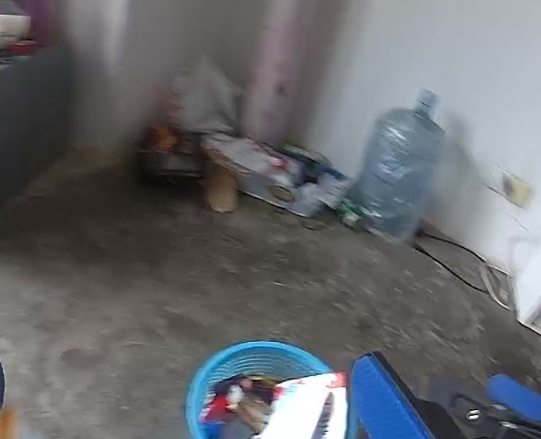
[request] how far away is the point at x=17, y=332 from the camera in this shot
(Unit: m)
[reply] 0.721 m.
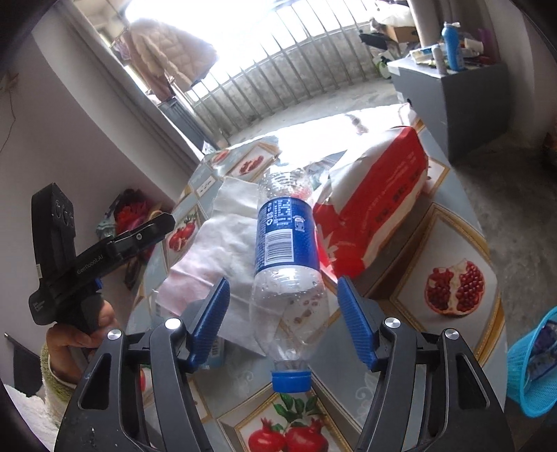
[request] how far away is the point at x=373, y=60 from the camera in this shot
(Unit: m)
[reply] 1.369 m.
